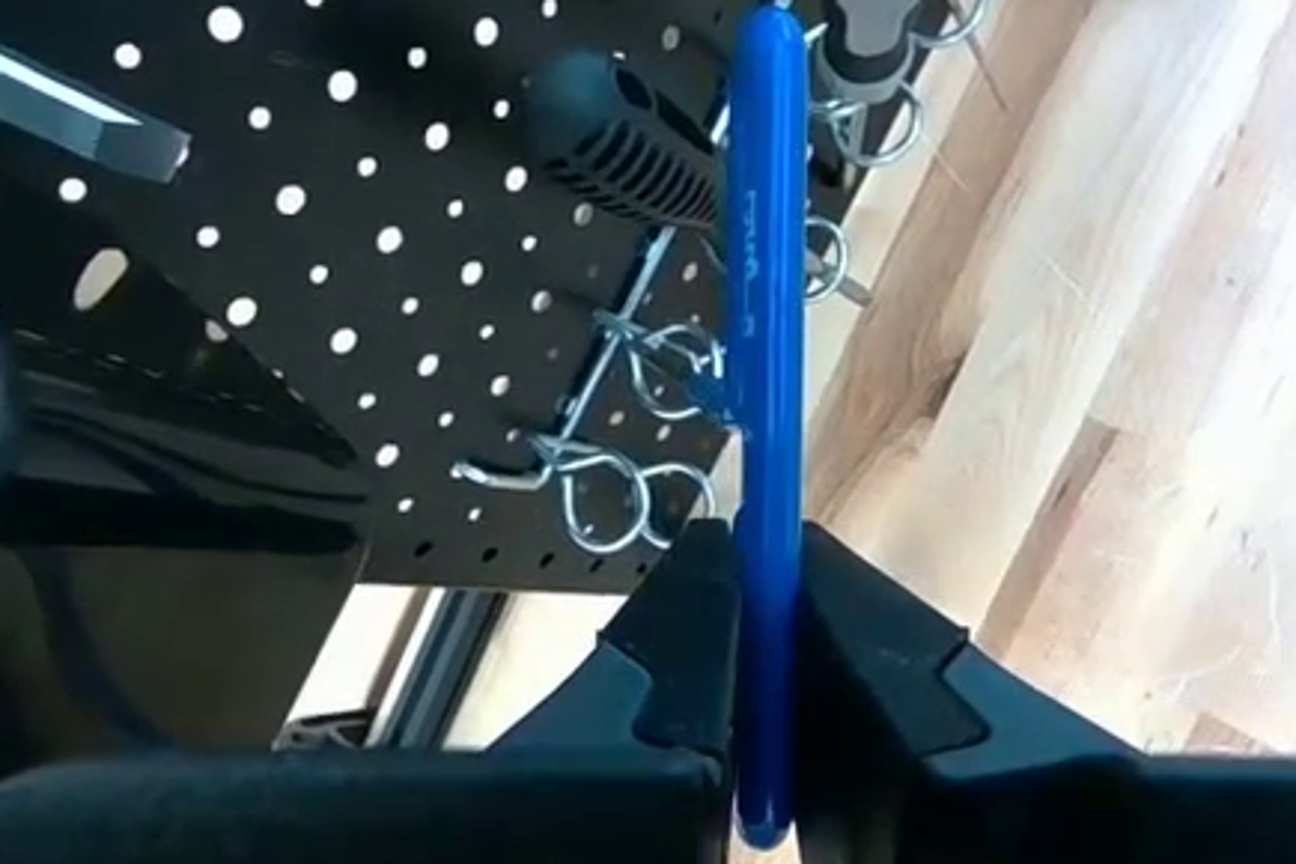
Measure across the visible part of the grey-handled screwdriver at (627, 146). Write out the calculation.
Physical size: about 3.7 cm
Opposite edges: (589, 200), (664, 96)
Apparent size = sqrt((664 - 589)^2 + (200 - 96)^2) = 128 px
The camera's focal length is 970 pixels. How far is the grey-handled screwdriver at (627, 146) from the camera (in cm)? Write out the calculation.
Distance from the camera = focal length * physical size / apparent size = 970 * 3.7 / 128 = 28.0 cm
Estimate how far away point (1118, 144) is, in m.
0.310
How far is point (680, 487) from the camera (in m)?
0.345
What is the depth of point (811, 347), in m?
0.358
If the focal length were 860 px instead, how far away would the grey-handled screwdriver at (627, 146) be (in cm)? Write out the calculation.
Distance from the camera = focal length * physical size / apparent size = 860 * 3.7 / 128 = 24.9 cm
